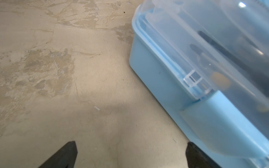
**Estimate the extra distance from the camera to the surface at (62, 1) compared with the surface at (92, 145). Measure in cm. Format: JSON**
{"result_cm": 9.2}

**Estimate the extra distance from the camera to the surface at (70, 51) compared with the latch at (226, 126). Measure in cm. Format: JSON**
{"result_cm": 9.9}

**Estimate the extra distance from the camera to the surface at (7, 17) compared with the surface at (144, 123). Measure in cm. Format: JSON**
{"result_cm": 3.4}

**depth from camera for the surface at (148, 111)
Measure in cm. Format: JSON**
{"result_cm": 17.4}

**Determine whether the surface at (69, 107) is located at a distance greater than 20 centimetres from the camera. Format: JSON**
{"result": false}

